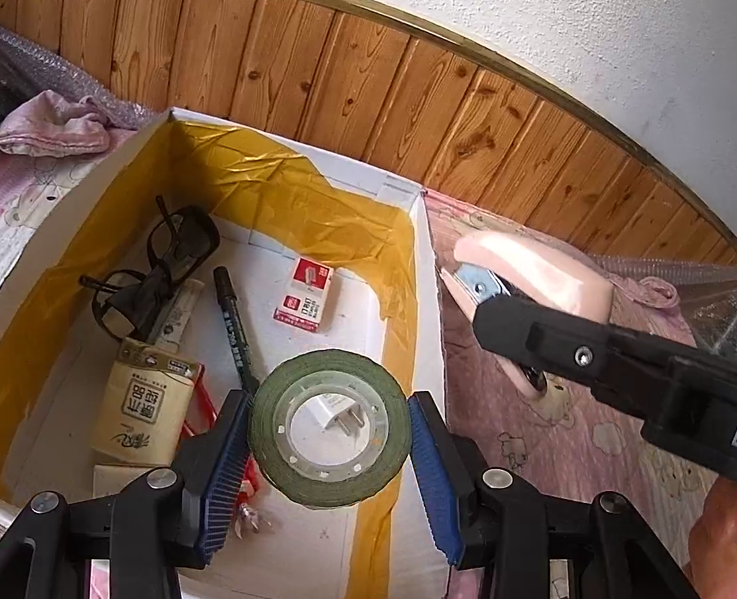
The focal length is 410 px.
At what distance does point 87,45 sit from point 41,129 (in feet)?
0.518

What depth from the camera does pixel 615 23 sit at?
14.42 inches

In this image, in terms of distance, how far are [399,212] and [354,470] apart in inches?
10.26

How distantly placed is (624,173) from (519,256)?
0.560 m

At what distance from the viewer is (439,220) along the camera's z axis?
54.1 cm

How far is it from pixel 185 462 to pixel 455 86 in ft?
1.632

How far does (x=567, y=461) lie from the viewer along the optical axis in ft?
1.133

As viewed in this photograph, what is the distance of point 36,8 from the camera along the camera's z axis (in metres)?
0.298

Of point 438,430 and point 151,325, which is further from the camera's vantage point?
point 151,325

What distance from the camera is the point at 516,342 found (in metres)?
0.117

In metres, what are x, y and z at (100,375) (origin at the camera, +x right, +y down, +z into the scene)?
(-0.184, 0.054, 0.235)

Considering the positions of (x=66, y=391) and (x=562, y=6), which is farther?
(x=562, y=6)

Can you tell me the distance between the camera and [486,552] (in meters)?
0.067

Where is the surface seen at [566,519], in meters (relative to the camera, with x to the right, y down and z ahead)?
(0.043, 0.046, 0.070)

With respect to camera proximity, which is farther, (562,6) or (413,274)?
(562,6)

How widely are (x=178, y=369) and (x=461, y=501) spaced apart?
202mm

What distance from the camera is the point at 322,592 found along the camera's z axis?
0.204m

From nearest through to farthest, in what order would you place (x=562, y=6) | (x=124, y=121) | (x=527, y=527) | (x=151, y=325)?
(x=527, y=527), (x=151, y=325), (x=562, y=6), (x=124, y=121)

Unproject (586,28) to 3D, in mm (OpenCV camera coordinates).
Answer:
(289, -340, 380)

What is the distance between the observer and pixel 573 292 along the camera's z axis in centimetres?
11.6

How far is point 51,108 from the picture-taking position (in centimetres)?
34.8

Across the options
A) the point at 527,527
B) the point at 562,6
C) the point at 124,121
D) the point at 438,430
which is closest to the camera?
the point at 527,527

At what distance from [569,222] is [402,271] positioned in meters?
0.414
